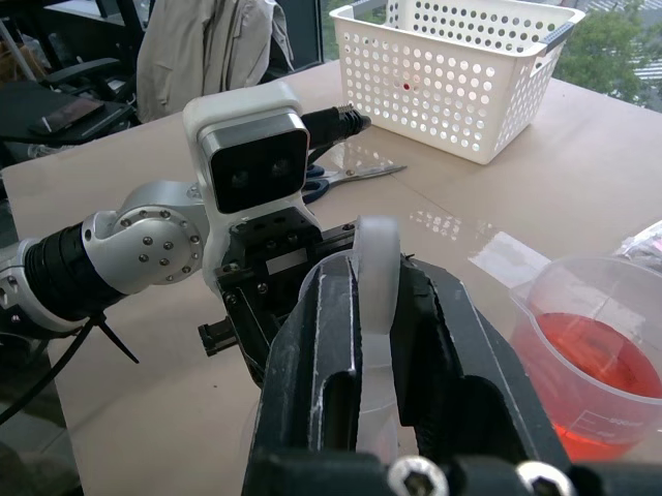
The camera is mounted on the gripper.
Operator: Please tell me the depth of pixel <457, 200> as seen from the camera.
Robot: ~402mm
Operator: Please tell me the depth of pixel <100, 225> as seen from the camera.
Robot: ~232mm
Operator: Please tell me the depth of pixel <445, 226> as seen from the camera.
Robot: ~380mm
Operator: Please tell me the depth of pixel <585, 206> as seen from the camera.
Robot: ~377mm
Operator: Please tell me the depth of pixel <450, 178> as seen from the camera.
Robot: ~428mm
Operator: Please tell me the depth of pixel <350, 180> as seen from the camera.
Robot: ~441mm
